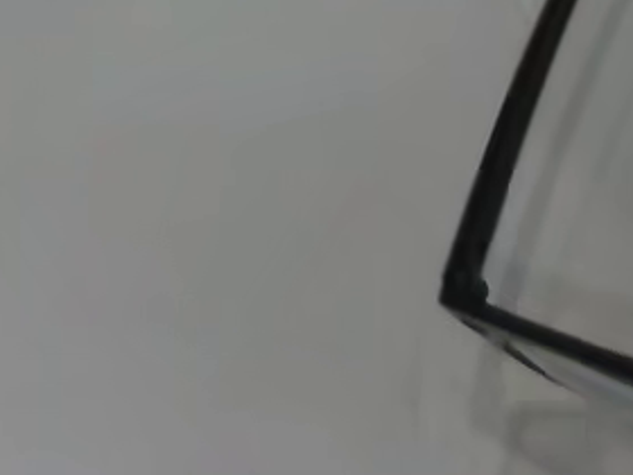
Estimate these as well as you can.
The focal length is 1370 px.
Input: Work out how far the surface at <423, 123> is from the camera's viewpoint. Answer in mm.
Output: Around 314 mm.
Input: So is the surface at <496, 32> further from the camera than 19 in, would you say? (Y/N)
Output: N
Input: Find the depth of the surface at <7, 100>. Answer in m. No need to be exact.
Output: Estimated at 0.39 m.
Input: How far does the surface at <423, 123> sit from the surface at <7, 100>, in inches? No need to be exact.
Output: 5 in or so.
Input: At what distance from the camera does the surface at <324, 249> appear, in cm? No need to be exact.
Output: I'd estimate 32 cm.
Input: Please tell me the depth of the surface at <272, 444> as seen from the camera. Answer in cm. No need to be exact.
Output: Looks like 31 cm.
